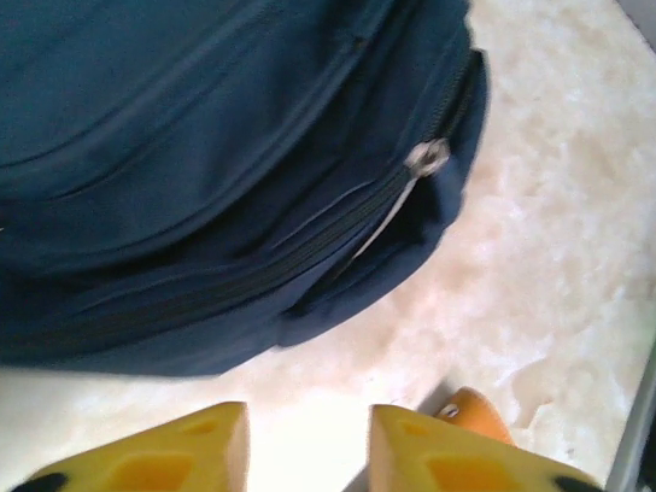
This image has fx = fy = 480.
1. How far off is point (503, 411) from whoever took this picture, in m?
approx. 0.255 m
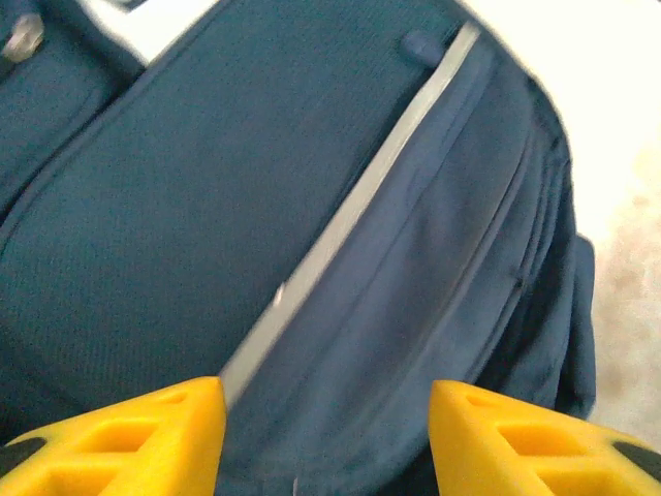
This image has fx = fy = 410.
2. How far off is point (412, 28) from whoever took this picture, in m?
approx. 0.214 m
